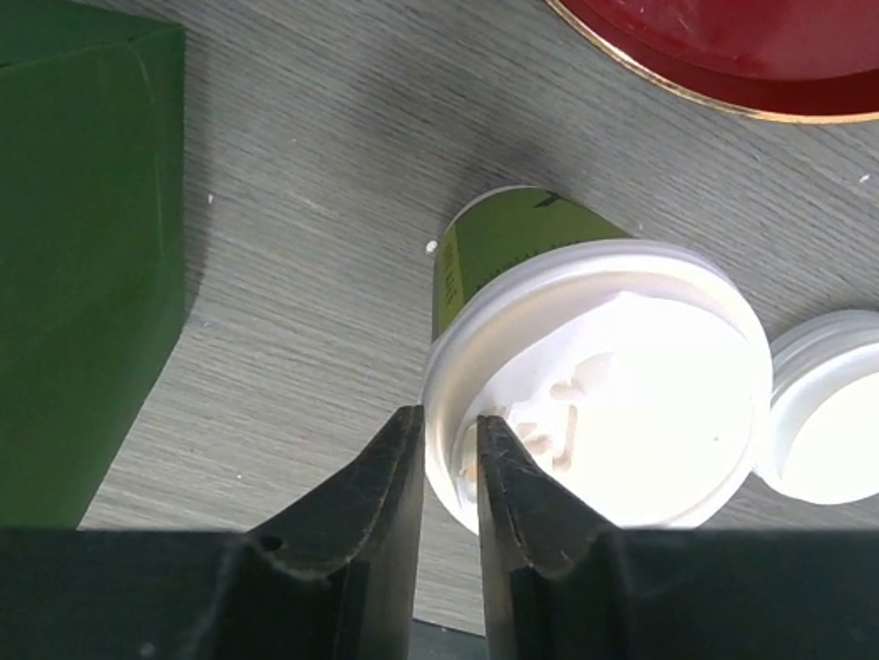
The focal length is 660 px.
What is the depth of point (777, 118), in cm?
21.4
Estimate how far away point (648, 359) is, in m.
0.14
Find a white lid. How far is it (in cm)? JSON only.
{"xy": [861, 412], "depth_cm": 26.8}
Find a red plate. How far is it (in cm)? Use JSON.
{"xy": [822, 36], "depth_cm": 22.4}
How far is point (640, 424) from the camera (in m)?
0.15
